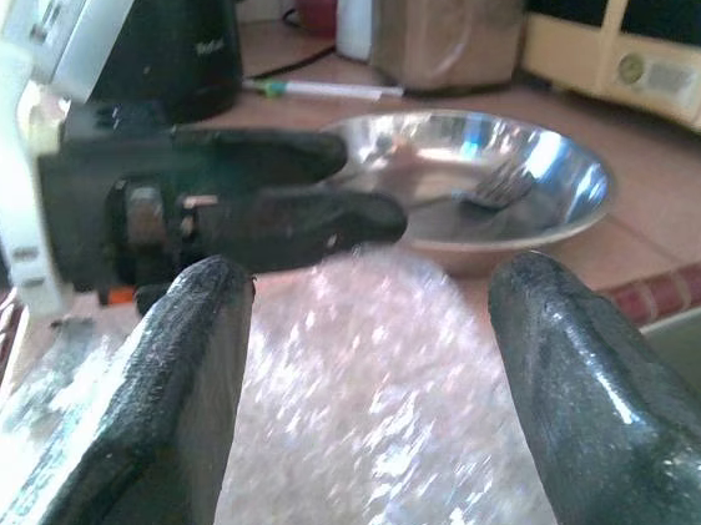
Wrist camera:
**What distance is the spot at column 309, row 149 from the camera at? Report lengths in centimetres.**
19.2 centimetres.

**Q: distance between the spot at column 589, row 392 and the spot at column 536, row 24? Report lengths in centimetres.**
44.0 centimetres.

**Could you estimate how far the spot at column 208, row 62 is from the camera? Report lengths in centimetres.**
39.3 centimetres.

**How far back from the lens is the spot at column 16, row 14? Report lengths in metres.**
0.120 metres.

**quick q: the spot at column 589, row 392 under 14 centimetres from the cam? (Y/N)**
Y.

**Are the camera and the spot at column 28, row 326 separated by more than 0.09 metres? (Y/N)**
Y.

